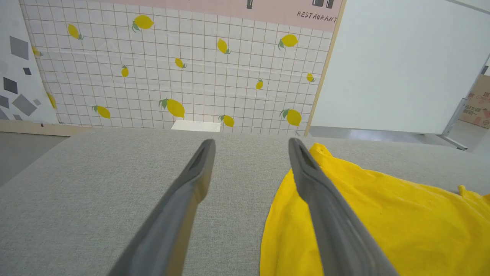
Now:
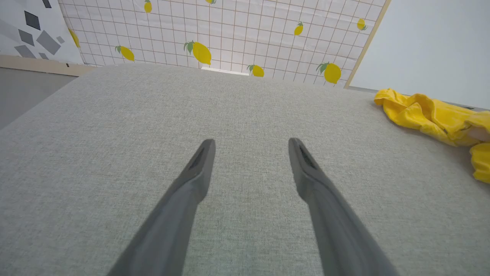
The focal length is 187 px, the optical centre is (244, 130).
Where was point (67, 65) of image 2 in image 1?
[41, 125]
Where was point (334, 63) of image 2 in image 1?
[293, 109]
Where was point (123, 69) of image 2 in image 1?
[98, 136]
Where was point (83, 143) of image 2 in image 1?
[60, 211]
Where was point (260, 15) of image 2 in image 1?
[225, 75]
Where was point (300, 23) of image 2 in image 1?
[260, 79]
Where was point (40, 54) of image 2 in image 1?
[14, 116]
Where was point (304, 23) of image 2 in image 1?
[263, 79]
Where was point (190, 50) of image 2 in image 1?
[164, 106]
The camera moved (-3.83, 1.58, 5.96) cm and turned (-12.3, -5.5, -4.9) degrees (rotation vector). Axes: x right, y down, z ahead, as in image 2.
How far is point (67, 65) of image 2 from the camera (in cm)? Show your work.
In image 1: (41, 125)
Lens distortion: too large to triangulate
Estimated depth ~ 87.2 cm
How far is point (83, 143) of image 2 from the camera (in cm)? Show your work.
In image 1: (60, 211)
Lens distortion: too large to triangulate
Estimated depth ~ 18.6 cm
